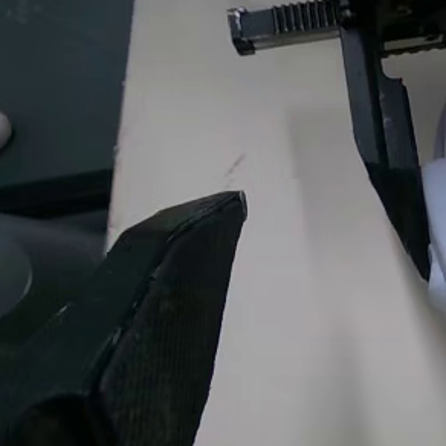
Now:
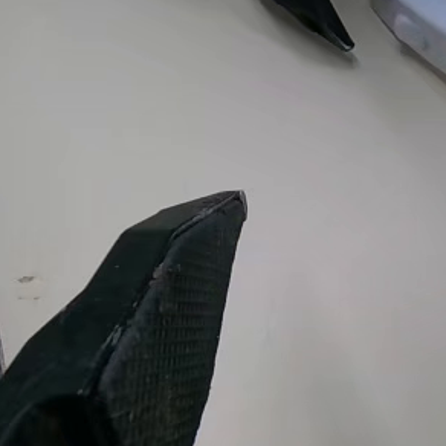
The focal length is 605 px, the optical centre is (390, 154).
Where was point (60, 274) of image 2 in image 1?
out of view
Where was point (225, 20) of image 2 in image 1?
[381, 294]
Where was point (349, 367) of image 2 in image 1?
out of view
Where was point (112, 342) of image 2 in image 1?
on the gripper
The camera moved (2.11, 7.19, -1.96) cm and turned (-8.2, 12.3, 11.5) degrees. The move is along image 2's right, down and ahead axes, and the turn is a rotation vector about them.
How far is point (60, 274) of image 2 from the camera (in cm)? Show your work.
Match in image 1: out of view, so can't triangulate
Depth by eye: about 17.6 cm
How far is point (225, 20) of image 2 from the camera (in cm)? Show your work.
Match in image 1: (381, 294)
Lens distortion: small
Without the rotation = (381, 294) rotated by (8.2, -12.3, -11.5) degrees = (271, 219)
Shift in y = 219 - 20 = 199 px
Pixels from centre = 219 - 154 = 65 px
Depth = (focal length * move down - pixels from centre * move ahead) / shift = (605 * 7.19 - 65 * (-1.96)) / 199 = (4349.95 - (-127.4)) / 199 = 4477.35 / 199 = 22.5 cm
